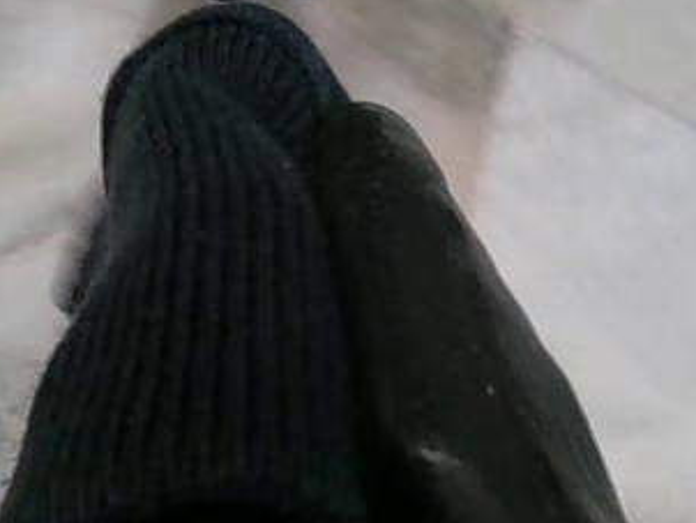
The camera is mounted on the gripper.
> Please report the distance between the lens and the spot at pixel x=462, y=104. No need to be exact.
about 81 cm
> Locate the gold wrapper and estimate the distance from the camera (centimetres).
no gold wrapper in view
> Report the depth value at the floor located at x=441, y=61. No need to be exact.
about 82 cm
